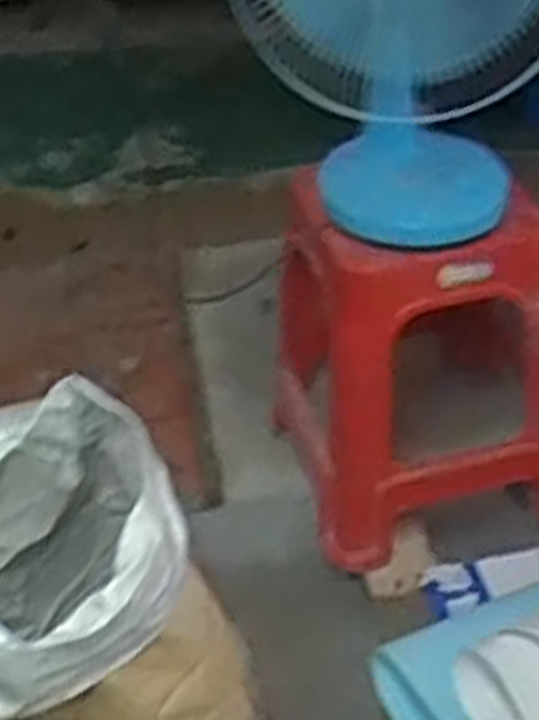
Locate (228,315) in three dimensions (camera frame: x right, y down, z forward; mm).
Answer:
(-76, -82, 2267)

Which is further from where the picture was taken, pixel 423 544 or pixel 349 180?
pixel 423 544

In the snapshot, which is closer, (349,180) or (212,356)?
(349,180)

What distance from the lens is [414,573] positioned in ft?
5.708

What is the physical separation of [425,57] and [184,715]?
0.811 metres

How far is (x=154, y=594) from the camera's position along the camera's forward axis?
1094 millimetres

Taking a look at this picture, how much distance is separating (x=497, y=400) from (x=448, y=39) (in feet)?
2.937

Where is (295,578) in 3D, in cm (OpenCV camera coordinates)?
(4.0, 32.9, 183.9)

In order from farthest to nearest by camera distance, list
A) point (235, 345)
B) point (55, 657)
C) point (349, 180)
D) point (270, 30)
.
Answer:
point (235, 345) > point (349, 180) > point (270, 30) > point (55, 657)

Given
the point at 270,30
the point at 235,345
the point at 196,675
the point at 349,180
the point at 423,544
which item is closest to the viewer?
the point at 196,675

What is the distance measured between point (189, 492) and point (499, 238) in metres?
0.674

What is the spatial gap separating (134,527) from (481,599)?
2.074 feet

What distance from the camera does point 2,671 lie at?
104.2 centimetres

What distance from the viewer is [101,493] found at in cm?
142.3

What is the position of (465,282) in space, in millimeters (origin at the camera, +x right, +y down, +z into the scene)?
(258, -102, 1579)

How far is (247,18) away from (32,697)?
0.814 meters

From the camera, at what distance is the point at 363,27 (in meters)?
1.420

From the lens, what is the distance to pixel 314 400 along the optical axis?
176.2cm

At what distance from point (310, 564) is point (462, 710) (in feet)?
1.825

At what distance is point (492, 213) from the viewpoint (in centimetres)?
156.1

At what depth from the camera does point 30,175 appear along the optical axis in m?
2.572

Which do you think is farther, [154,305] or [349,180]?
[154,305]

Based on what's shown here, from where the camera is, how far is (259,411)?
2.084m
